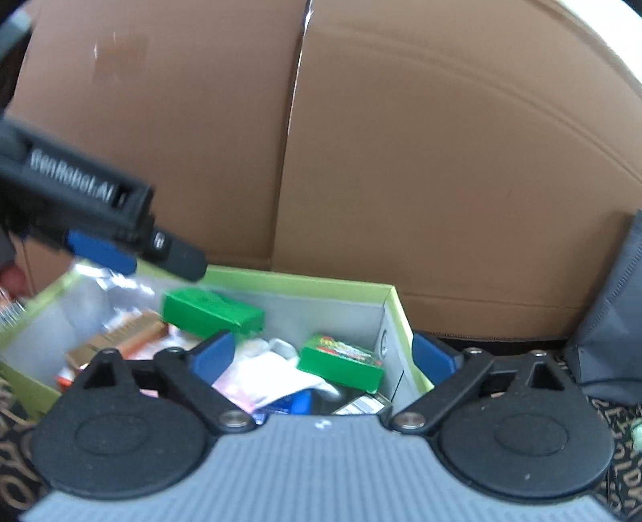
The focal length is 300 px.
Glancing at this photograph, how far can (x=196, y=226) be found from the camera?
0.806 feet

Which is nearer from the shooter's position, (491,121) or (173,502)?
(173,502)

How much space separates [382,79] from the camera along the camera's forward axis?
201mm

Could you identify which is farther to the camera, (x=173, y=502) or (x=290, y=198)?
(x=290, y=198)

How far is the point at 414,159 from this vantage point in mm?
226

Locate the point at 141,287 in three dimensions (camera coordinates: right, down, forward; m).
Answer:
(-0.150, 0.016, 0.211)

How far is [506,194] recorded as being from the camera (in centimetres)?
23.7

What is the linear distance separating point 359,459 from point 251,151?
232 mm

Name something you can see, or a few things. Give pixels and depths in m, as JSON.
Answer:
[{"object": "green carton", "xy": [210, 311], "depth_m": 0.170}, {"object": "box", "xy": [305, 282], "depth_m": 0.229}, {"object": "printed carton", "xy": [340, 358], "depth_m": 0.185}]

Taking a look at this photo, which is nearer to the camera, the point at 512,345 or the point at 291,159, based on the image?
the point at 291,159

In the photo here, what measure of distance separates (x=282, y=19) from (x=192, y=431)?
0.273 metres

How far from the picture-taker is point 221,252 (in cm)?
25.6

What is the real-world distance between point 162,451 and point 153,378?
39 millimetres

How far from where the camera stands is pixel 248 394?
0.146 metres

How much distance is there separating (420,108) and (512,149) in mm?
100

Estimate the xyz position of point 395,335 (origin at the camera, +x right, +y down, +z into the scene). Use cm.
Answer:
(4.8, 4.6, 19.5)

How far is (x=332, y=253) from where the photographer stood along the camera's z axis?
0.255m

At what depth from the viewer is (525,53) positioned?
0.184 metres
